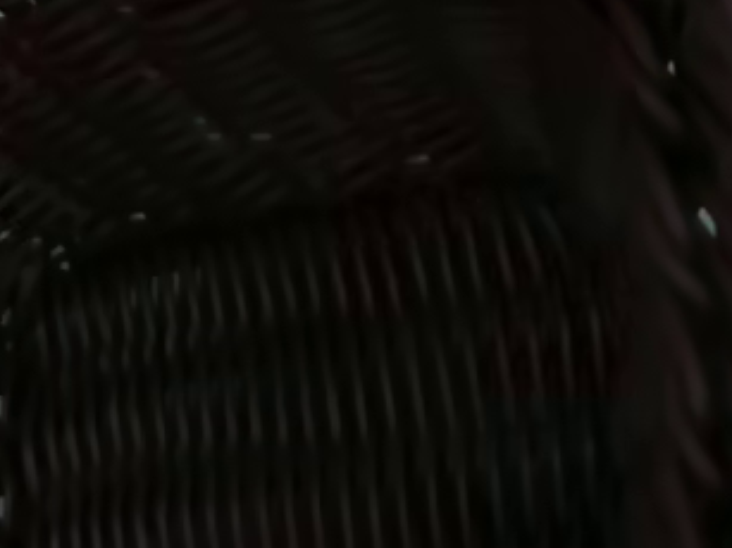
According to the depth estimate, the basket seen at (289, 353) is thirty-five centimetres from the camera.
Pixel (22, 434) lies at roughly thirty-seven centimetres from the camera.
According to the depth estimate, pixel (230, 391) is thirty-five centimetres from the camera.
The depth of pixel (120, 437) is thirty-six centimetres.
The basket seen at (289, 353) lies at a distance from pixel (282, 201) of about four centimetres.
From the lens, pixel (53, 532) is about thirty-six centimetres away.
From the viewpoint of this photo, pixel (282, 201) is thirty-five centimetres away.
